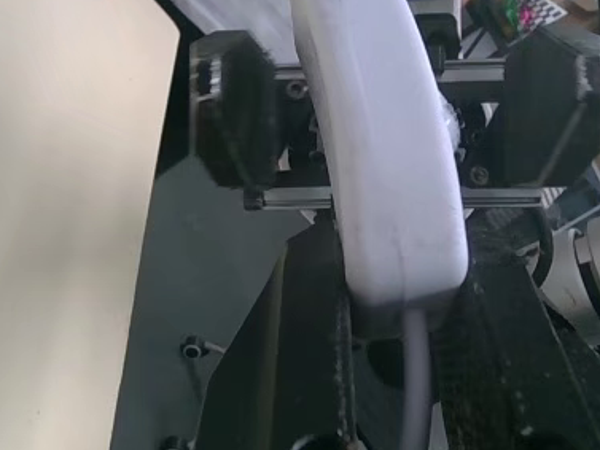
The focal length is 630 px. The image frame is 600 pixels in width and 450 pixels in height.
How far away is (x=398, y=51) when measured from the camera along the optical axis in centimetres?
8.0

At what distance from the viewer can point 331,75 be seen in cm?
7.9

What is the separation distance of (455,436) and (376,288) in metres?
0.021

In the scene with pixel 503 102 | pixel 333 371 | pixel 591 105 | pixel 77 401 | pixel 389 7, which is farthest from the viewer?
pixel 77 401

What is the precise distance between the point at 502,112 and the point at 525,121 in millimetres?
16

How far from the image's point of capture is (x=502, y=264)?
7.6 centimetres

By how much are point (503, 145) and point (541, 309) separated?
8.6cm

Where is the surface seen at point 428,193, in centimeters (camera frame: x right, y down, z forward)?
(1.5, -0.4, 7.3)

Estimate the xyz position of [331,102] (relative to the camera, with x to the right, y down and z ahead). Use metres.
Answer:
(0.004, -0.016, 0.078)

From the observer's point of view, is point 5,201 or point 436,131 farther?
point 5,201

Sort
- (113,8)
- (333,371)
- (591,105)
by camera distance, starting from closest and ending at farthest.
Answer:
(333,371) < (591,105) < (113,8)

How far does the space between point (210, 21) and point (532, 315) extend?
72.0 centimetres

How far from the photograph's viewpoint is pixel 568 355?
0.067 metres

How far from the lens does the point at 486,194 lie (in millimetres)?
153

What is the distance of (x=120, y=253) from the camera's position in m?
0.385

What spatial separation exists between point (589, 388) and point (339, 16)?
54 millimetres

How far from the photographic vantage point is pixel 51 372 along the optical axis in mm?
297

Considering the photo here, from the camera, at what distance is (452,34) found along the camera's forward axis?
0.171 meters

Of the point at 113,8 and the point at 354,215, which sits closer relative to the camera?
the point at 354,215

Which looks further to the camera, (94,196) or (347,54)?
(94,196)

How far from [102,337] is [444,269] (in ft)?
0.969

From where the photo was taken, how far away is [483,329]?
0.218 feet

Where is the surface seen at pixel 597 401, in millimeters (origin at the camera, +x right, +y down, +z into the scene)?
(30, 18, 63)
